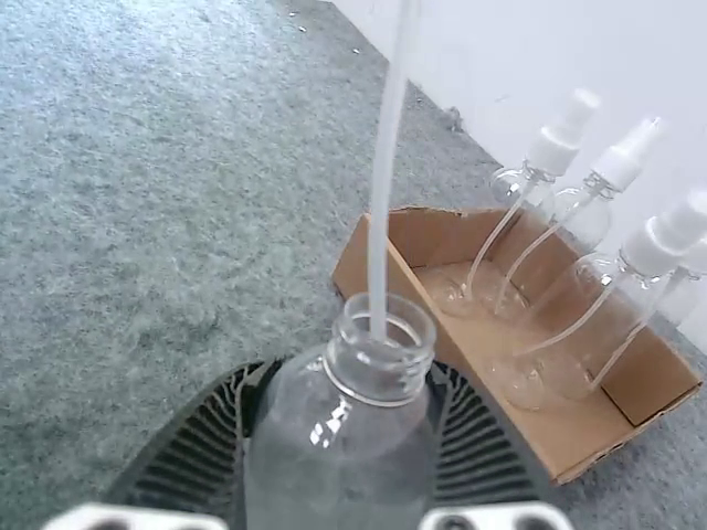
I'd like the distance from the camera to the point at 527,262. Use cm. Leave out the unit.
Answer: 35.9
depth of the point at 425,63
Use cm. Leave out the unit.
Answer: 60.1
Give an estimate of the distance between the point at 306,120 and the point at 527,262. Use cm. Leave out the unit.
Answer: 22.3
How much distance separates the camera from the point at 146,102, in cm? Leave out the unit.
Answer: 35.8
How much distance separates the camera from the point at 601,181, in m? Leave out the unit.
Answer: 0.282
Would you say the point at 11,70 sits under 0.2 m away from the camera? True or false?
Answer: False.
